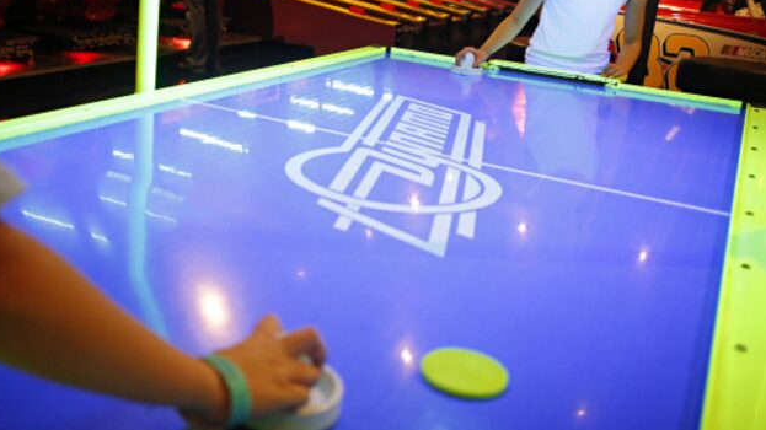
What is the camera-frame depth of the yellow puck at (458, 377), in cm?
87.1
